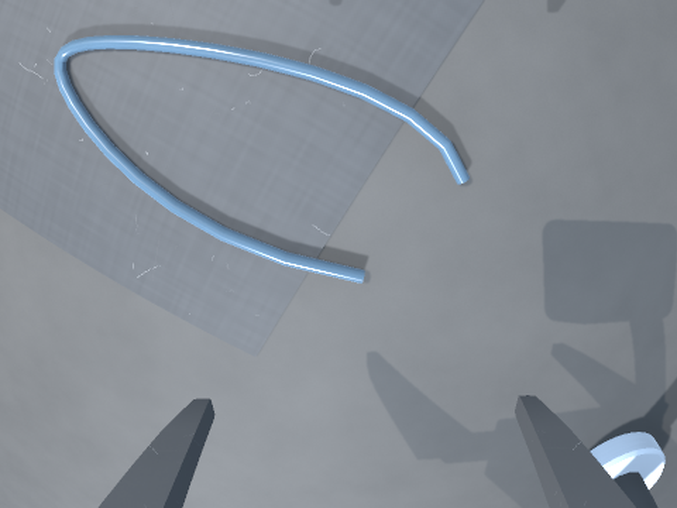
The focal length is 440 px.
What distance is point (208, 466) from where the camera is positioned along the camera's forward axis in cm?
28.7

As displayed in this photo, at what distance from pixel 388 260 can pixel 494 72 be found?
0.102 meters

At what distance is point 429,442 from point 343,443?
0.185 ft

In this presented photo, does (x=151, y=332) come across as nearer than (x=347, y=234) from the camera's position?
No

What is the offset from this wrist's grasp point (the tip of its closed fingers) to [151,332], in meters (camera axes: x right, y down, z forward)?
(-0.115, 0.003, 0.125)

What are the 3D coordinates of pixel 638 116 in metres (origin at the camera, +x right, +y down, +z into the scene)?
(0.148, -0.069, 0.177)

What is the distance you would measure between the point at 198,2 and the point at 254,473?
0.293 metres

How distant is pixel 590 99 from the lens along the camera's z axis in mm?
176

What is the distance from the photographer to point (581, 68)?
0.170m

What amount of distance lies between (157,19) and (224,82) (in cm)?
4.5

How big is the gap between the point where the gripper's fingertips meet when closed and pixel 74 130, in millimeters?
190

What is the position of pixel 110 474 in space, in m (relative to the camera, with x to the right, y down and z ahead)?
(-0.192, 0.183, 0.304)

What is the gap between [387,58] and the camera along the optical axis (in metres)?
0.174

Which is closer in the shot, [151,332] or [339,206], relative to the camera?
[339,206]

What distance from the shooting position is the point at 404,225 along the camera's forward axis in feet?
0.676

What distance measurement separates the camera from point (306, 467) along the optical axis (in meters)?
0.282

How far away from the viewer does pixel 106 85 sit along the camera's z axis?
0.180m

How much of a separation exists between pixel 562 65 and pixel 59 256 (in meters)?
0.280

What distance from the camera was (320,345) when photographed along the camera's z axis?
0.236 m

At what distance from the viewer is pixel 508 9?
0.162m

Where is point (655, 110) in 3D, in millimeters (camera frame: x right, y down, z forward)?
(159, -73, 174)

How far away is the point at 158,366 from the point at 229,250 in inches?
3.78
